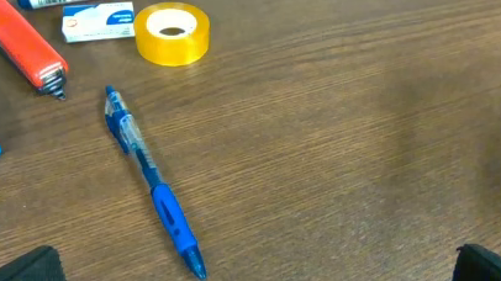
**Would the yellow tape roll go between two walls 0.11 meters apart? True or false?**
True

